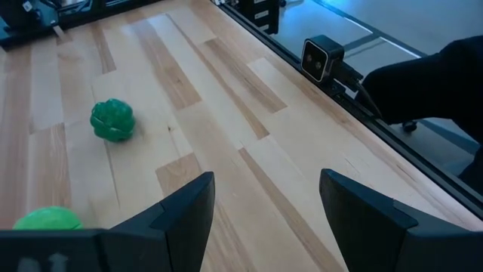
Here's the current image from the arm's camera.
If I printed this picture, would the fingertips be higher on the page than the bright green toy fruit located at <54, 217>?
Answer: yes
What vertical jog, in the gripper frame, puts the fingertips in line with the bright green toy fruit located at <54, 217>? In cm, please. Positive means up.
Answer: -7.6
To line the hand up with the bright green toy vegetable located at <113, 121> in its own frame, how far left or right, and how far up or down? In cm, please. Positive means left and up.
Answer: (+16.0, -2.1)
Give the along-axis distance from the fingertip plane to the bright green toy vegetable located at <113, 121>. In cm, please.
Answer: 17.1
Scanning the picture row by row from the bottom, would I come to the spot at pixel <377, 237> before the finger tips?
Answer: yes
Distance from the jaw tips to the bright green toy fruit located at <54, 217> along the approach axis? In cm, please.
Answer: 7.0
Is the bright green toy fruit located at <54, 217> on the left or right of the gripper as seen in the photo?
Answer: left
